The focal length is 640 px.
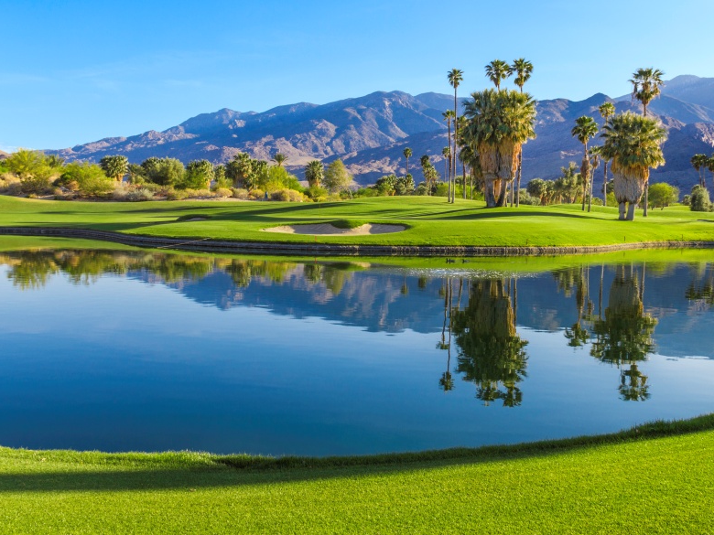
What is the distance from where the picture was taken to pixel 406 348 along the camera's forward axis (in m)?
20.1

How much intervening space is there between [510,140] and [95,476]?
76.4 metres

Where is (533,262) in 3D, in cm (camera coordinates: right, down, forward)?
(1304, -34, 4678)

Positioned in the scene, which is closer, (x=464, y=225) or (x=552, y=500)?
(x=552, y=500)

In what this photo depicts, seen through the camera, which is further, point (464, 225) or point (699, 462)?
point (464, 225)

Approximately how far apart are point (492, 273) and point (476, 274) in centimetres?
125

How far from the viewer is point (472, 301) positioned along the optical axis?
95.0ft

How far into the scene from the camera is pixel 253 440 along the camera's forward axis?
12382 millimetres

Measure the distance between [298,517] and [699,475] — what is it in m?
4.82

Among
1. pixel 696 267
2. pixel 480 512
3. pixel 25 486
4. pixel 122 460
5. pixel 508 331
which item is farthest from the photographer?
pixel 696 267

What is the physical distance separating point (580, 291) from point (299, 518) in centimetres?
2850

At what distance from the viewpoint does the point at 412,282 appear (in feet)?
117

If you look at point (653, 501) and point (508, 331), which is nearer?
point (653, 501)

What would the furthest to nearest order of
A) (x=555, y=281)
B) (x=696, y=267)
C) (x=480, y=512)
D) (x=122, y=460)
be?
(x=696, y=267)
(x=555, y=281)
(x=122, y=460)
(x=480, y=512)

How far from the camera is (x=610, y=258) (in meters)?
51.5

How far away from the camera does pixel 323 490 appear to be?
7.91 metres

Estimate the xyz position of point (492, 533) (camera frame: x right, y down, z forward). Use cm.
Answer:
(134, 263, 625)

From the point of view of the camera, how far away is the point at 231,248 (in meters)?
56.6

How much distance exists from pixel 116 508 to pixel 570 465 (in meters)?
5.80

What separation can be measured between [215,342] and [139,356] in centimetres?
255

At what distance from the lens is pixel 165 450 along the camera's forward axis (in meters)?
11.8

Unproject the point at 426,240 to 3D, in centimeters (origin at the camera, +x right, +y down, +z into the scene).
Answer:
(610, -242, 5589)

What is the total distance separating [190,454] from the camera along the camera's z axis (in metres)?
10.4
